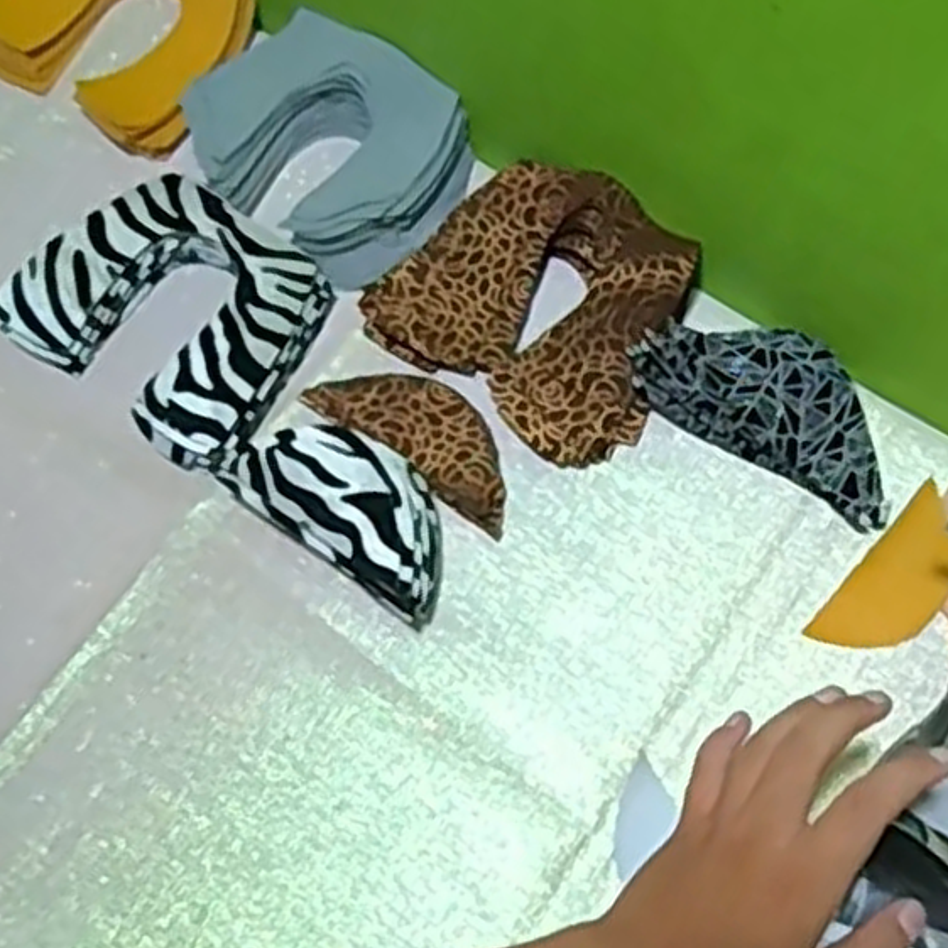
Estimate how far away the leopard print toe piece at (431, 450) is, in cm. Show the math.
Opposite edges: (303, 391), (503, 532)
Real span ≈ 13.0 cm
Span in the image = √((503 - 303)² + (532 - 391)²) = 245 px
Focal length ≈ 1160 px
Distance from the camera = focal length × real span / span in the image = 1160 × 13.0 / 245 = 61.6 cm
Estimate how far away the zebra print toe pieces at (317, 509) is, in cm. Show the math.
Opposite edges: (230, 460), (436, 610)
Real span ≈ 12.8 cm
Span in the image = √((436 - 230)² + (610 - 460)²) = 255 px
Distance from the camera = focal length × real span / span in the image = 1160 × 12.8 / 255 = 58.2 cm
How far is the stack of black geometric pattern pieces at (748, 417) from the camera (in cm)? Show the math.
Opposite edges: (631, 355), (886, 503)
Real span ≈ 15.6 cm
Span in the image = √((886 - 631)² + (503 - 355)²) = 295 px
Distance from the camera = focal length × real span / span in the image = 1160 × 15.6 / 295 = 61.3 cm
